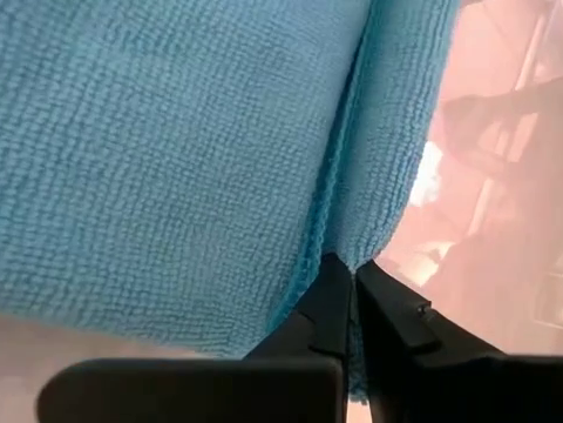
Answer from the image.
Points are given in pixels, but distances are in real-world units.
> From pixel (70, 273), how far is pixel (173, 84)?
Around 4.6 centimeters, point to point.
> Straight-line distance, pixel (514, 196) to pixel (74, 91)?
Looks like 20.0 centimeters.
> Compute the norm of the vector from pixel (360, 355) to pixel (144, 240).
5.8 centimeters or so.
